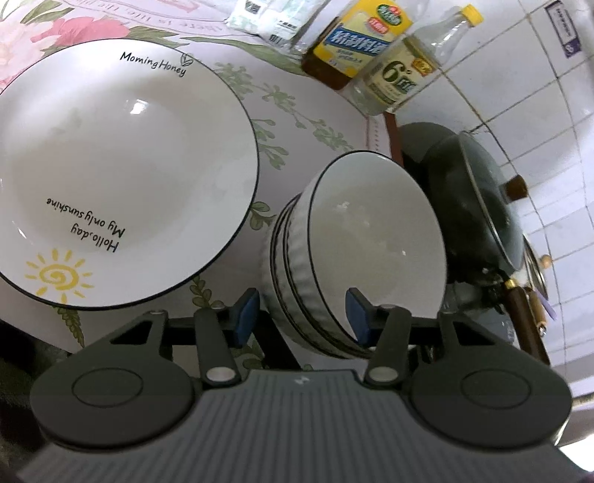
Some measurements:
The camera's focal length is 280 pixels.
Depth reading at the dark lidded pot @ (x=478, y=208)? 29.8 cm
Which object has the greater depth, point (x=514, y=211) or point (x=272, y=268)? point (x=514, y=211)
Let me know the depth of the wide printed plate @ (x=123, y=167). 14.9 cm
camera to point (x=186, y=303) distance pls 17.0 cm
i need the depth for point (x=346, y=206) 18.7 cm
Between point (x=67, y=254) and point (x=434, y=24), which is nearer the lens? point (x=67, y=254)
